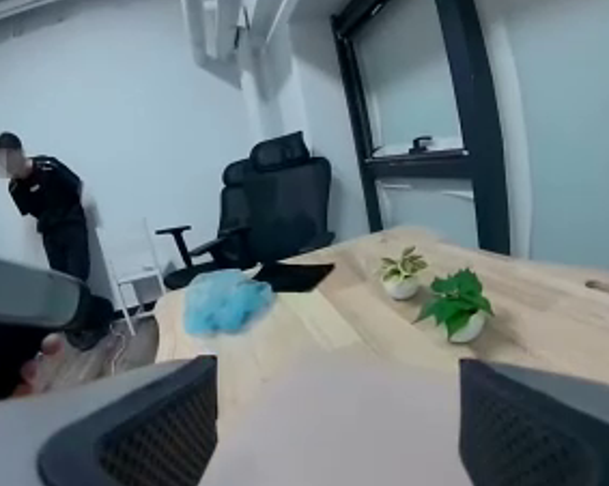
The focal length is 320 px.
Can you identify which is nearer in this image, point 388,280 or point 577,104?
point 388,280

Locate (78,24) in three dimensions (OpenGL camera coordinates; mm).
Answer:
(-1982, 1799, -2100)

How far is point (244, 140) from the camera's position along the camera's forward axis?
102.56 inches

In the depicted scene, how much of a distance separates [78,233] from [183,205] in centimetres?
85.2

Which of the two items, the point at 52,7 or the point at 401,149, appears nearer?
the point at 401,149

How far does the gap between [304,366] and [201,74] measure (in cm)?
267.0

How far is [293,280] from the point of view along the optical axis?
76.3 cm

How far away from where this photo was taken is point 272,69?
7.054 feet

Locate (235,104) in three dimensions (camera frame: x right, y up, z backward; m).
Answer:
(-0.591, 1.155, -2.536)

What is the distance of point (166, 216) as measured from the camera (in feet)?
8.40

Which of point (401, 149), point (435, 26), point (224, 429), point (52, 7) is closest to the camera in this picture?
point (224, 429)

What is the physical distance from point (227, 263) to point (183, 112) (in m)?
1.51

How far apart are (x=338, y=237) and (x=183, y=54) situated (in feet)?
6.62

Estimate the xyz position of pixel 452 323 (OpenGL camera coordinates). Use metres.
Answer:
(0.172, -0.098, -0.356)

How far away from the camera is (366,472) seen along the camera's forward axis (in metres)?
0.26

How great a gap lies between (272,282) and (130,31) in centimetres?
273.7

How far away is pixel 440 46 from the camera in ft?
3.31

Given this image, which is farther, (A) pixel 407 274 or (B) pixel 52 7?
(B) pixel 52 7

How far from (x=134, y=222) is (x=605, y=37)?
2902 mm

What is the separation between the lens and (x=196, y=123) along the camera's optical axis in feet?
8.17

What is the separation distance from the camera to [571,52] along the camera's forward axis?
578mm

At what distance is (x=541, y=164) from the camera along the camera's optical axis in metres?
0.80

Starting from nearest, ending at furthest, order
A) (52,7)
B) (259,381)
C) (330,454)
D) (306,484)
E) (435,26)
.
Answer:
(306,484), (330,454), (259,381), (435,26), (52,7)
